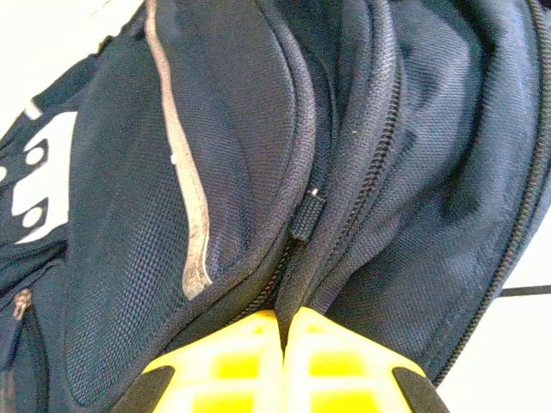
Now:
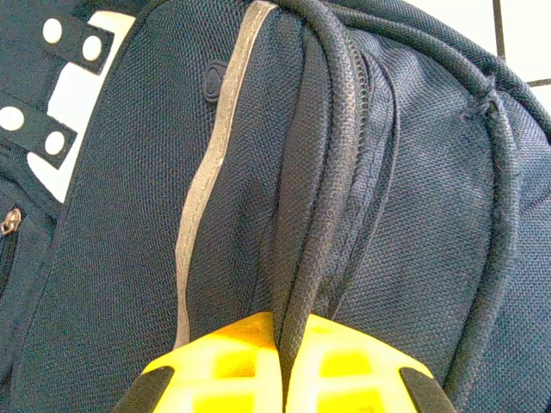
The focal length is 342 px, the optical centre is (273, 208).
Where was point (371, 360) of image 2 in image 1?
on the gripper
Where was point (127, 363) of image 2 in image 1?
out of view
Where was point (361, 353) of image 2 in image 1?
on the gripper
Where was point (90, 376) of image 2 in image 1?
out of view
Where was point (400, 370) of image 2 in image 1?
on the gripper
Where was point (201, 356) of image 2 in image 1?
on the gripper
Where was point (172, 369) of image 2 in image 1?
on the gripper
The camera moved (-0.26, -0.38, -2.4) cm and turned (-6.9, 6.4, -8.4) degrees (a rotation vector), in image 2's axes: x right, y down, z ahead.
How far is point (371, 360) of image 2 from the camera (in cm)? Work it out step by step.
In image 1: it moves with the camera, so can't triangulate
Depth ~ 6.7 cm
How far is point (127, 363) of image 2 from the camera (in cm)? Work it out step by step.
In image 1: out of view, so can't triangulate
Depth ~ 13.5 cm
